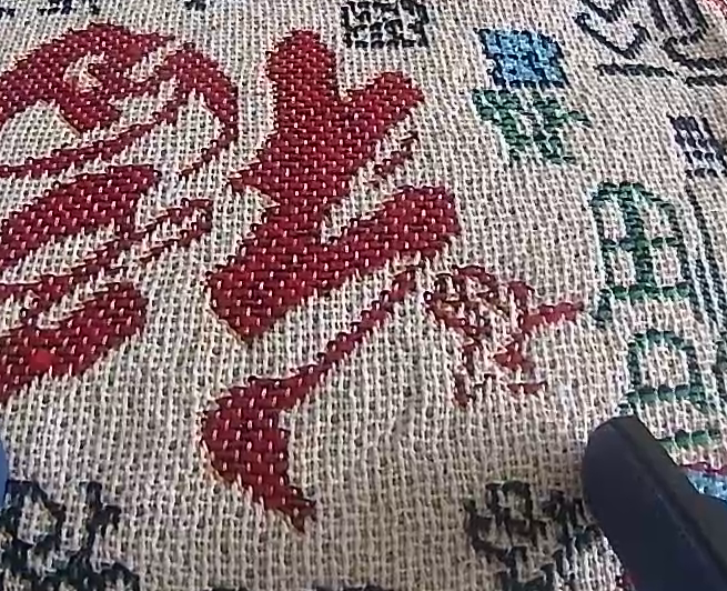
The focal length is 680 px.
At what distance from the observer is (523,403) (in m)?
0.121

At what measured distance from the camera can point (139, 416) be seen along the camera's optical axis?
11.4cm

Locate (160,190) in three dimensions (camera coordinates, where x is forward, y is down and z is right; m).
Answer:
(0.139, -0.022, -0.043)

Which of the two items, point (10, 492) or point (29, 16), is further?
point (29, 16)

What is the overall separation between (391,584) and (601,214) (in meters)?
0.090

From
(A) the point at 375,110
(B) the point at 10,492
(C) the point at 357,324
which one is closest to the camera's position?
(B) the point at 10,492

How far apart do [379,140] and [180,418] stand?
0.076m

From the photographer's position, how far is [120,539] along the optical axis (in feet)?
0.337

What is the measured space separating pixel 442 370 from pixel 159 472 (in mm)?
53

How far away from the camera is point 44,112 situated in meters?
0.149

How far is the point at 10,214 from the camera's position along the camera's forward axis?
13.3cm

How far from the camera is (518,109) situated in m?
0.161

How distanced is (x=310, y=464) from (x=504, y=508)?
0.111 feet

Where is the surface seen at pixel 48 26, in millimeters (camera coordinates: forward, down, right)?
(167, -75, -88)

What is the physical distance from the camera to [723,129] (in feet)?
0.538

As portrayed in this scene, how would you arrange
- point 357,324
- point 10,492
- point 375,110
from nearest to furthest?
point 10,492, point 357,324, point 375,110

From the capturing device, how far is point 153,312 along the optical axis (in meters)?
0.125

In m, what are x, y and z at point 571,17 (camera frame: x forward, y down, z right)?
(0.182, -0.079, 0.062)

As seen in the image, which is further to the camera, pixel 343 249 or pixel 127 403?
pixel 343 249

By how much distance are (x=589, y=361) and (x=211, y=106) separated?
0.332 feet

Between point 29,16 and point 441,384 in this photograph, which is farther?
point 29,16

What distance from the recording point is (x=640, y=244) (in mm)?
141

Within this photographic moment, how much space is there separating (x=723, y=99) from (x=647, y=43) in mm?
29
